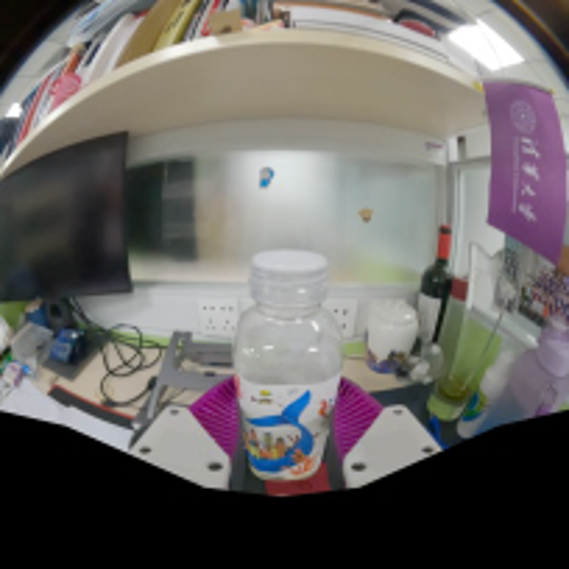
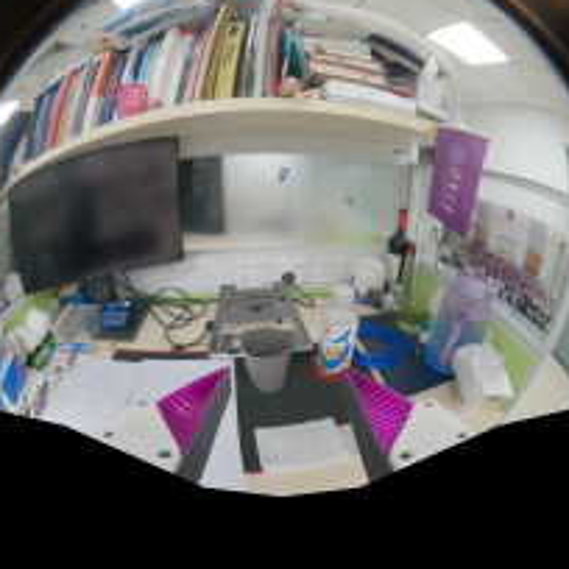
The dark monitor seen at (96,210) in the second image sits 43 cm from the camera.
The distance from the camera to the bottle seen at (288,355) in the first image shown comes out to 9 cm.
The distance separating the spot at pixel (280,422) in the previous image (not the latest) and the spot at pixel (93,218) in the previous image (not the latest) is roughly 47 cm.
